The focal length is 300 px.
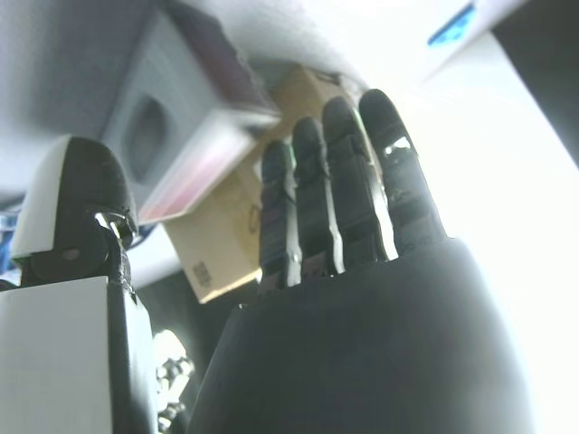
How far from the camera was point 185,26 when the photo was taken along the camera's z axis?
0.140 metres

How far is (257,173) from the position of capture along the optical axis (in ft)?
0.998

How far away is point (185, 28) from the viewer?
13.9cm
